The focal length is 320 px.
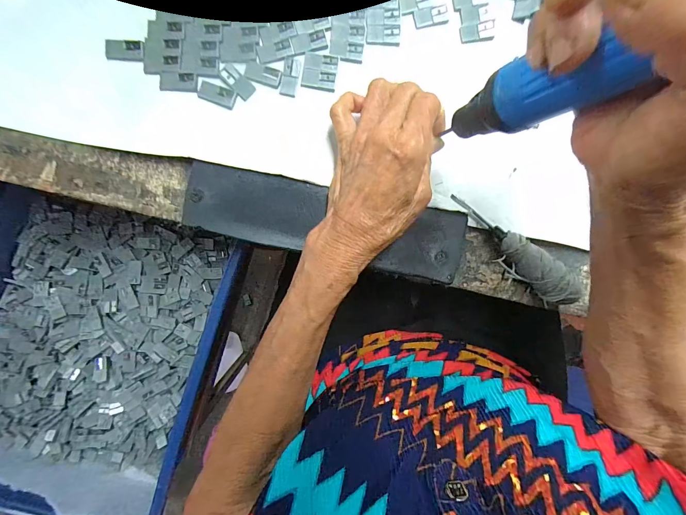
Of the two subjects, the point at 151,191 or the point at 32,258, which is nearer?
the point at 151,191

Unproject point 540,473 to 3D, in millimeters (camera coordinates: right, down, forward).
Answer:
(108, 119, 175)

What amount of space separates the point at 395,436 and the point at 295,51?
293 millimetres

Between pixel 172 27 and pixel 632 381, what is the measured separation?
15.94 inches

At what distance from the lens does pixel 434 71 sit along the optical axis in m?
0.258

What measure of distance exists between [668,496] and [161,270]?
46.5 cm

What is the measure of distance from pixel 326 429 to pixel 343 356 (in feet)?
0.333

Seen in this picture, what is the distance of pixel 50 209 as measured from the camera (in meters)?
0.388

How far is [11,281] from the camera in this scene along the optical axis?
0.379m

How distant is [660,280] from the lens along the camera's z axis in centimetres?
15.6

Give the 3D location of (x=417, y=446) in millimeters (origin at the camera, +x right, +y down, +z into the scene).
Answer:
(48, 122, 205)

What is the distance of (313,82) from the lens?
0.832ft

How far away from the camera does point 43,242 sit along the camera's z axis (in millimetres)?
387

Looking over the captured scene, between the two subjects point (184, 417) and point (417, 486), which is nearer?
point (417, 486)

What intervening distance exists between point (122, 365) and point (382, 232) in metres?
0.373

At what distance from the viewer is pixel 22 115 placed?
0.778 feet

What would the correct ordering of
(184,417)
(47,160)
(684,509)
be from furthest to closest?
(184,417) → (47,160) → (684,509)

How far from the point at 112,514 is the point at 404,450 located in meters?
0.394

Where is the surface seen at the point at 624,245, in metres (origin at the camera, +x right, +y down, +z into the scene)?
(0.140, -0.006, 0.158)

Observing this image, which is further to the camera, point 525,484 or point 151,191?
point 151,191

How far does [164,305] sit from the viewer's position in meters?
0.384

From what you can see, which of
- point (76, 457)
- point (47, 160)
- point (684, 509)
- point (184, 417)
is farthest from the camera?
point (76, 457)

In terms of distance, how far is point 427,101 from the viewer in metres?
0.197
